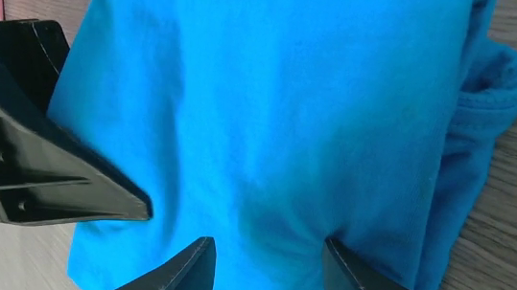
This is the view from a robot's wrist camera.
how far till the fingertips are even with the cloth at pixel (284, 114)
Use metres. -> 0.04
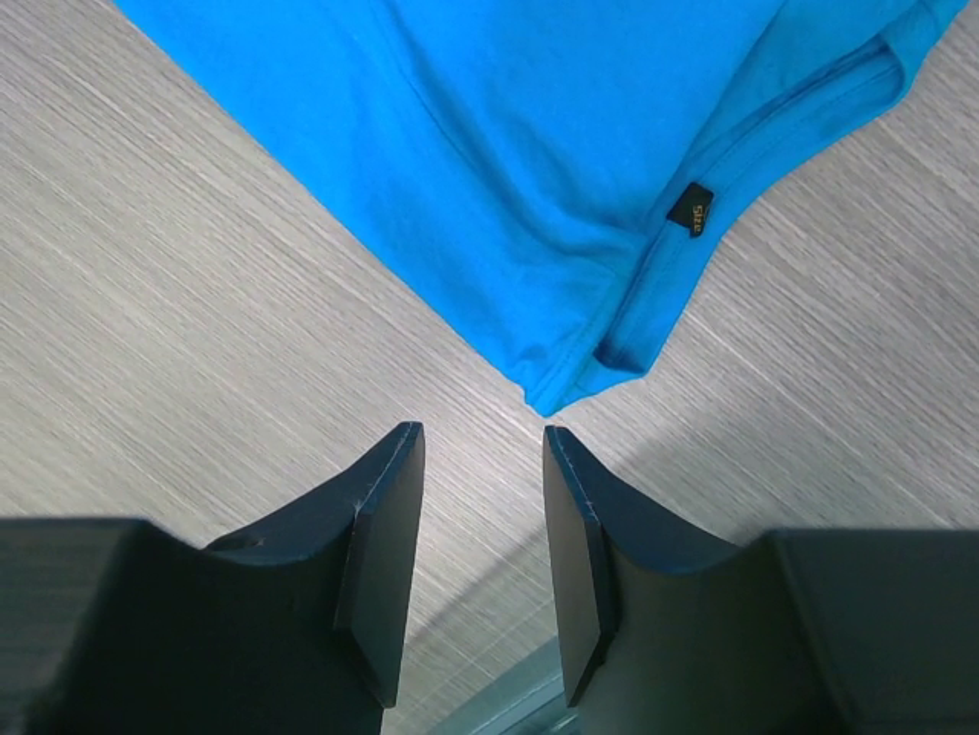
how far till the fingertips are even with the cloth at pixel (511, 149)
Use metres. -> 0.14
